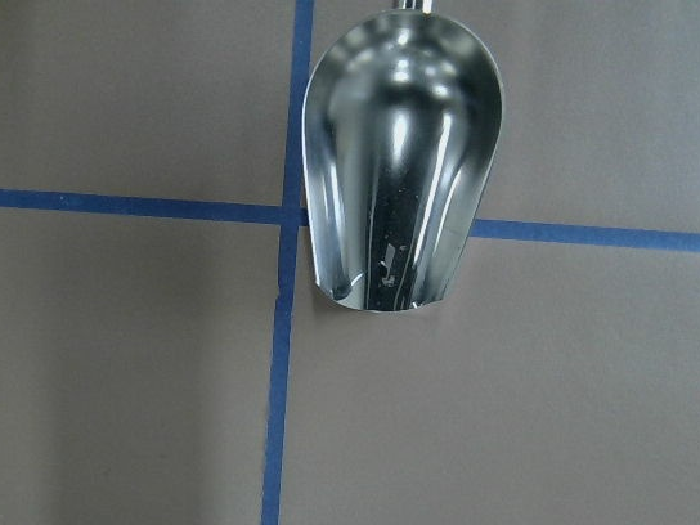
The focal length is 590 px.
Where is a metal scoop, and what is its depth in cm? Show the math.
Position in the image: (403, 116)
Edges: (304, 155), (493, 155)
Span in pixels = 493 - 304 = 189 px
Actual span ≈ 9.3 cm
Distance from the camera = focal length · actual span / span in pixels = 590 · 9.3 / 189 = 29.0 cm
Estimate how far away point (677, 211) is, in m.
0.328
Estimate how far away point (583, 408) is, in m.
0.333
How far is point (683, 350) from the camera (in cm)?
33.2
